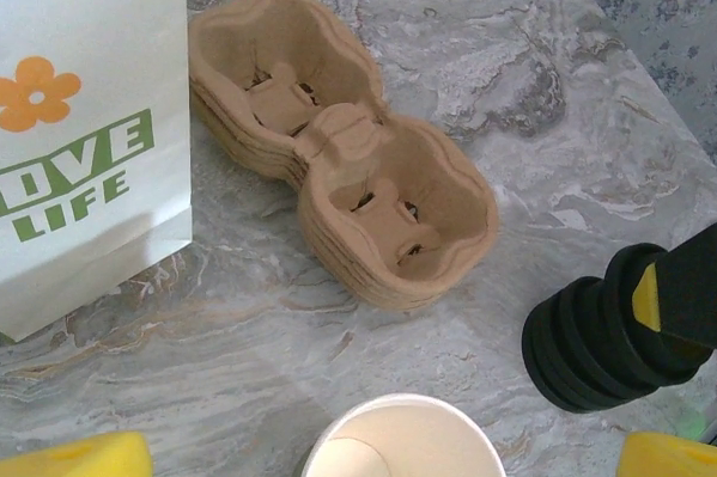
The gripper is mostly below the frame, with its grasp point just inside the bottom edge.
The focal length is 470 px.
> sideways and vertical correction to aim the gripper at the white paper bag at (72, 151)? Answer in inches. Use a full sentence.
To face the white paper bag at (72, 151) head-on, the hand should translate 4.2 inches to the left and 1.7 inches up.
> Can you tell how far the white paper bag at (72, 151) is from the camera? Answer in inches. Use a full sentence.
From where the picture was taken, the white paper bag at (72, 151) is about 6.3 inches away.
